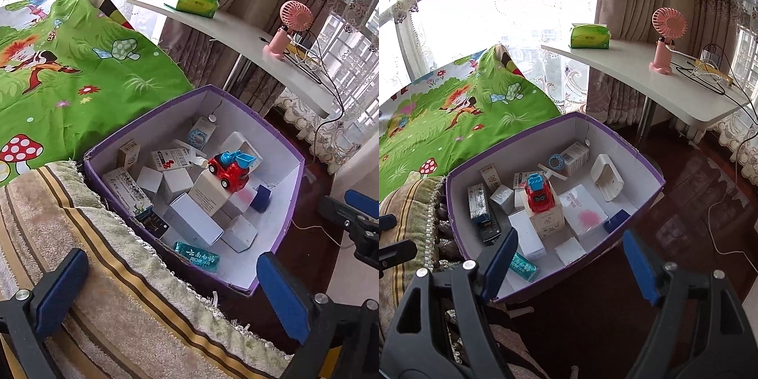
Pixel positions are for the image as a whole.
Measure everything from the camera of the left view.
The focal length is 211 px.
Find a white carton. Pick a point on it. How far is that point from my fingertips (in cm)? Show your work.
Where the fingertips would meet: pixel (171, 246), depth ≈ 13.1 cm
White carton: pixel (209, 195), depth ≈ 28.6 cm
Ahead = object depth - fingertip depth = 28.6 - 13.1 = 15.5 cm
Right of the fingertips ≈ 5.2 cm
Down from the fingertips ≈ -3.0 cm
Straight-line distance = √(ahead² + right² + down²) = √(15.5² + 5.2² + (-3.0)²) = 16.6 cm
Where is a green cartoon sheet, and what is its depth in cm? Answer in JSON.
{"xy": [4, 92], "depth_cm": 25.1}
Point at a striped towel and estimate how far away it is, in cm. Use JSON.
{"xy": [107, 279], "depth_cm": 10.2}
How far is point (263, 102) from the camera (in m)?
1.30
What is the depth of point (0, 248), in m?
0.09
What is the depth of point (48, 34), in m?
0.33
